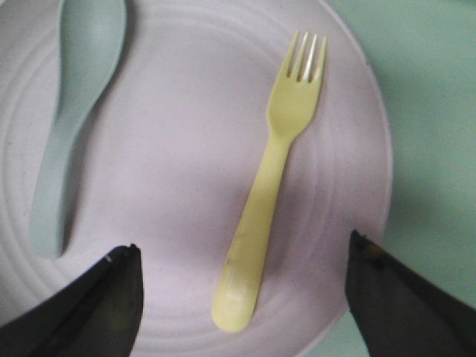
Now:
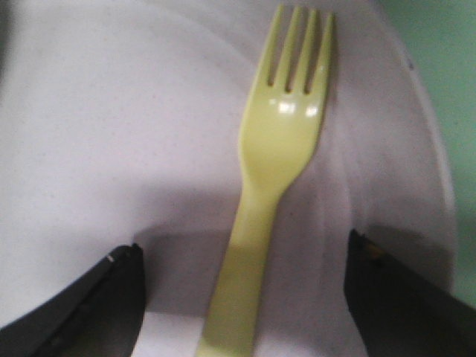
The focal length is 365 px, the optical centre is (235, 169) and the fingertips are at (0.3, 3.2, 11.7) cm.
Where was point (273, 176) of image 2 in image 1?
[287, 129]
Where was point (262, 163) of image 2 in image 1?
[281, 121]
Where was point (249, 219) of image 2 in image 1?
[271, 155]
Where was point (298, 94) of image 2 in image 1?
[304, 83]
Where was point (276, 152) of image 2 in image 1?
[290, 114]
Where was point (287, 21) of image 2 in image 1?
[300, 41]
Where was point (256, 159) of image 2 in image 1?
[277, 118]
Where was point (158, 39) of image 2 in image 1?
[223, 47]
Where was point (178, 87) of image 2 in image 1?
[231, 76]
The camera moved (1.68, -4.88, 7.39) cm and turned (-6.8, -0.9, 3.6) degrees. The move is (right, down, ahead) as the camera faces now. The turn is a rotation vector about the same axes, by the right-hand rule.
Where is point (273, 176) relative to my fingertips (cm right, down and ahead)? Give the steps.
In image 1: (287, 129)
Lens distortion: small
Without the rotation = (287, 129) rotated by (6.8, 0.9, -3.6) degrees = (290, 81)
Shift in y = 81 − 176 = -95 px
Pixels from centre = 81 − 169 = -88 px
Depth = (focal length × move down − pixels from centre × move ahead) ÷ shift = (365 × (-4.88) − (-88) × 7.39) ÷ (-95) = (-1781.2 − (-650.32)) ÷ (-95) = -1130.88 ÷ (-95) = 11.9 cm
Right of the camera = (x − centre x) × depth ÷ focal length = (273 − 235) × 11.9 ÷ 365 = 1.2 cm
Down from the camera = (y − centre y) × depth ÷ focal length = (176 − 169) × 11.9 ÷ 365 = 0.2 cm
Offset = (right, down, depth) − fingertips = (1.2, 0.2, 11.9) − (0.3, 3.2, 11.7) = (0.9, -3.0, 0.2) cm
Between the fingers? no
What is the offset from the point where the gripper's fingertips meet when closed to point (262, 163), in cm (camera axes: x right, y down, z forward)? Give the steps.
In image 1: (281, 121)
Lens distortion: small
Without the rotation = (281, 121) rotated by (6.8, 0.9, -3.6) degrees = (283, 73)
Shift in y = 73 − 163 = -90 px
Pixels from centre = 73 − 169 = -96 px
Depth = (focal length × move down − pixels from centre × move ahead) ÷ shift = (365 × (-4.88) − (-96) × 7.39) ÷ (-90) = (-1781.2 − (-709.44)) ÷ (-90) = -1071.76 ÷ (-90) = 11.9 cm
Right of the camera = (x − centre x) × depth ÷ focal length = (262 − 235) × 11.9 ÷ 365 = 0.9 cm
Down from the camera = (y − centre y) × depth ÷ focal length = (163 − 169) × 11.9 ÷ 365 = -0.2 cm
Offset = (right, down, depth) − fingertips = (0.9, -0.2, 11.9) − (0.3, 3.2, 11.7) = (0.6, -3.4, 0.2) cm
Between the fingers? no
